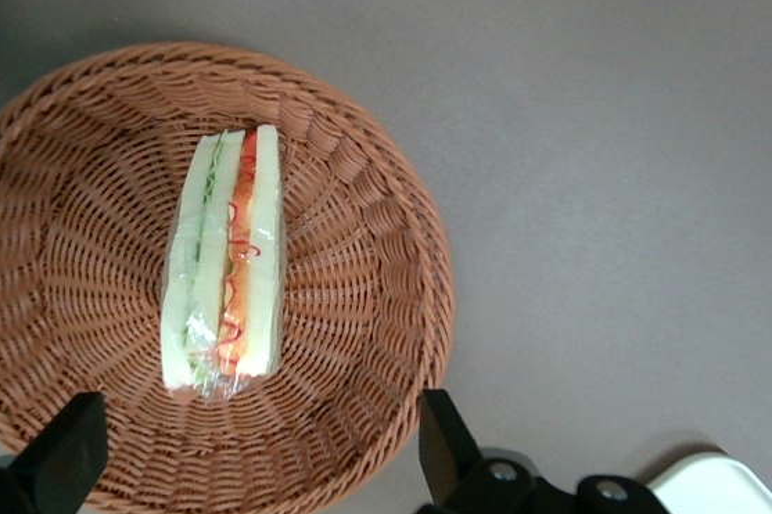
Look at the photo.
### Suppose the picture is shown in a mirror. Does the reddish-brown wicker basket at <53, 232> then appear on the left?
no

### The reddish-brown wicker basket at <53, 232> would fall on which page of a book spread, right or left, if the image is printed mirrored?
right

